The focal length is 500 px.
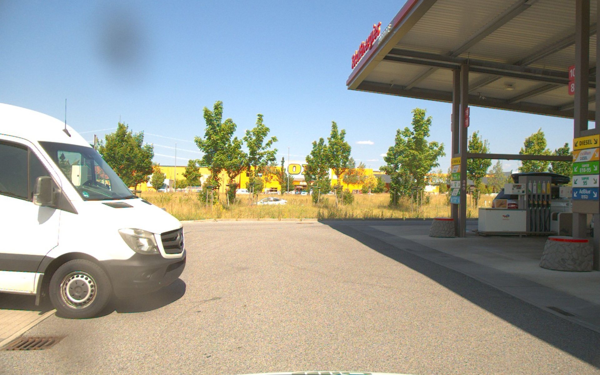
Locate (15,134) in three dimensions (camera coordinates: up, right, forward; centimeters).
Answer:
(58, -354, 618)

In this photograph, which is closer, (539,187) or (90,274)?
(90,274)

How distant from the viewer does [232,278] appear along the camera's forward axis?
8819 mm

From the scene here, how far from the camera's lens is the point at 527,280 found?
877 centimetres

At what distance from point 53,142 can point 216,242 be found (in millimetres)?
8474

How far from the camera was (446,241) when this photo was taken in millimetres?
15598

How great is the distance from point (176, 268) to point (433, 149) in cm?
2671

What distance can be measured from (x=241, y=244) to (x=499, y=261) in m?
6.84

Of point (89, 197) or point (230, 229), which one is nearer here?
point (89, 197)

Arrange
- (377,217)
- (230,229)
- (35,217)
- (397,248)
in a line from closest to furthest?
(35,217) < (397,248) < (230,229) < (377,217)

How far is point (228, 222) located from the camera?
1013 inches

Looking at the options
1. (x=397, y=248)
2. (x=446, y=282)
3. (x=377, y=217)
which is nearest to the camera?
(x=446, y=282)

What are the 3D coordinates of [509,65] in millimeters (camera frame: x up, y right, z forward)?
(3853, 6963, 17177)

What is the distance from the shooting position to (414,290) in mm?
7825

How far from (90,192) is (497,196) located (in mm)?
17329

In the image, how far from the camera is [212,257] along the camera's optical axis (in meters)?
11.6

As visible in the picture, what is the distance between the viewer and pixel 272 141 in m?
34.3

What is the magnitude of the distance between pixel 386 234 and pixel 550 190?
5.77m

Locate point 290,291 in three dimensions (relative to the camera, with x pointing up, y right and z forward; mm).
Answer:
(-1596, -234, 7924)

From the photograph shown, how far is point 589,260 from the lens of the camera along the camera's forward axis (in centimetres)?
1129

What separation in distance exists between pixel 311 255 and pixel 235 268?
276 centimetres

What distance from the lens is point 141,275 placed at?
20.4 feet

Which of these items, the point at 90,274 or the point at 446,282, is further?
the point at 446,282
